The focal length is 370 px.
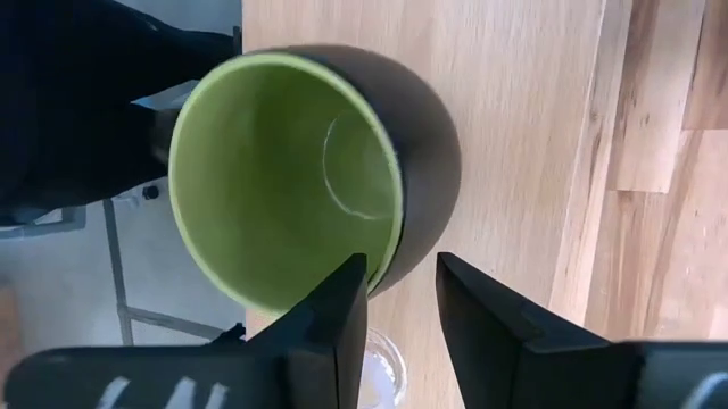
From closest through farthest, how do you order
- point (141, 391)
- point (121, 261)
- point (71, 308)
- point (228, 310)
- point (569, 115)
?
point (141, 391), point (569, 115), point (228, 310), point (121, 261), point (71, 308)

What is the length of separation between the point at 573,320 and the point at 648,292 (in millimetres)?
64

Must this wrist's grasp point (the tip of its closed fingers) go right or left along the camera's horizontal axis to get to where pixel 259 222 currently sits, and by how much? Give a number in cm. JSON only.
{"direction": "left", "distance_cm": 5.6}

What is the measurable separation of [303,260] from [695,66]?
319mm

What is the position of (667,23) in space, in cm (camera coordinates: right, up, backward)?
(22.0, 13.6, -27.3)

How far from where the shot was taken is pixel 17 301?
6.649 feet

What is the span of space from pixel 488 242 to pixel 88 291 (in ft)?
7.17

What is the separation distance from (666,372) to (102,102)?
0.83m

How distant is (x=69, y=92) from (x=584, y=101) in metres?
0.72

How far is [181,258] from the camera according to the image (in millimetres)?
1521

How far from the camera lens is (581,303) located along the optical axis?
1.081ft

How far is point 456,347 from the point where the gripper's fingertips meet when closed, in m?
0.03

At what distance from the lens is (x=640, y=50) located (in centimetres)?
28.1

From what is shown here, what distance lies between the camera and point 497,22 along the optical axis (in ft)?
0.60

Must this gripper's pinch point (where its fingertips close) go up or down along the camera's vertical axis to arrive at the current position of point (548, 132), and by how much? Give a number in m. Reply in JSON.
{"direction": "up", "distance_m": 0.055}

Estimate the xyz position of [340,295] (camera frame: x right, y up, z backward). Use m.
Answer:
(-0.006, -0.019, -0.076)

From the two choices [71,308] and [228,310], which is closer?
[228,310]

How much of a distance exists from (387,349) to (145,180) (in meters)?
0.79

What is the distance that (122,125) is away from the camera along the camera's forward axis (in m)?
0.70

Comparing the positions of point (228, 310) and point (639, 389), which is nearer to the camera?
point (639, 389)

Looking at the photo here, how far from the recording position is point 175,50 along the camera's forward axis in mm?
783

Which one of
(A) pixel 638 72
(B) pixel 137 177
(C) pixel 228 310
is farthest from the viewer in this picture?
(C) pixel 228 310

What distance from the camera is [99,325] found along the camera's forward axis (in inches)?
71.34

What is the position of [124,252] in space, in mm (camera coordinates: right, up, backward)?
(-1105, -213, -1640)

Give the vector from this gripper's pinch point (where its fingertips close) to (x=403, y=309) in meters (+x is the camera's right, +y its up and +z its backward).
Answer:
(0.009, -0.045, -0.116)

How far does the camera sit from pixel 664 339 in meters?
0.31

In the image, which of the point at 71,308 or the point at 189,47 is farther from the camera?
the point at 71,308
